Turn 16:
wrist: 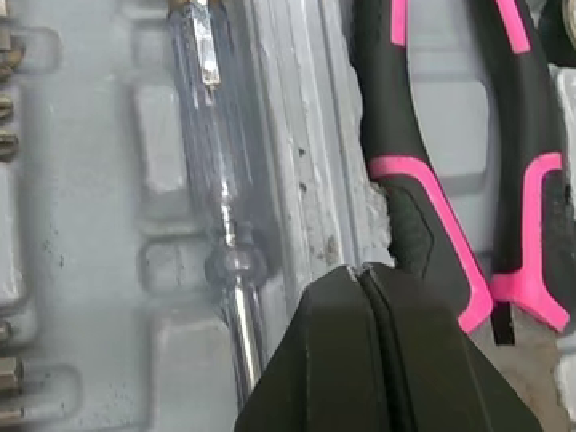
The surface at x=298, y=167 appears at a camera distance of 131 mm.
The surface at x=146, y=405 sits 128 mm from the camera.
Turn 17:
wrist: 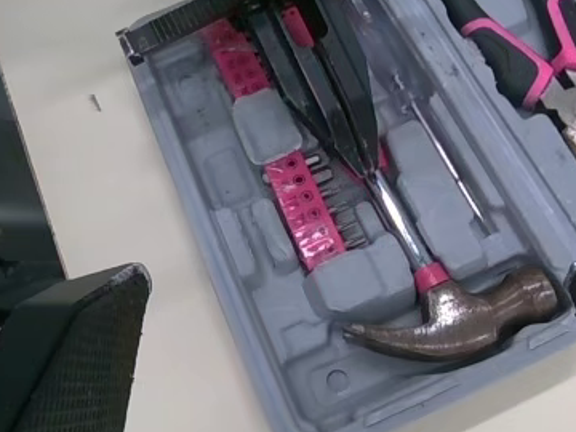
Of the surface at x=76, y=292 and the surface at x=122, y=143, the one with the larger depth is the surface at x=122, y=143.
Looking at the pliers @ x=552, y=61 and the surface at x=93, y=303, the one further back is the pliers @ x=552, y=61.
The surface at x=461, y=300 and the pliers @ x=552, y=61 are 112 mm apart.
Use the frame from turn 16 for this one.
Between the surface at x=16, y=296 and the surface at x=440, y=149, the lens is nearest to the surface at x=16, y=296.
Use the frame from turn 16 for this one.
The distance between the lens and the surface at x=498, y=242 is 149 mm.
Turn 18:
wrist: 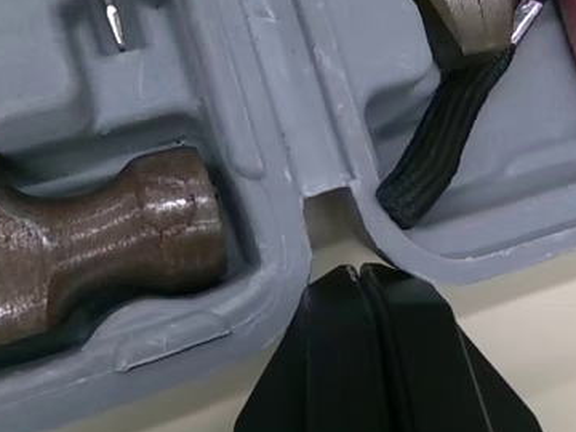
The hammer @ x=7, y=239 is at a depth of 84 mm.
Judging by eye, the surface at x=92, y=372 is 82 mm from the camera.
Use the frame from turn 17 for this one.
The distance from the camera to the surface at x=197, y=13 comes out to 273 mm.
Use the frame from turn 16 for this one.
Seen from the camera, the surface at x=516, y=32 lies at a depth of 153 mm.
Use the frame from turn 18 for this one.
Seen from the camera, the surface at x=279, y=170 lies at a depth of 88 mm.
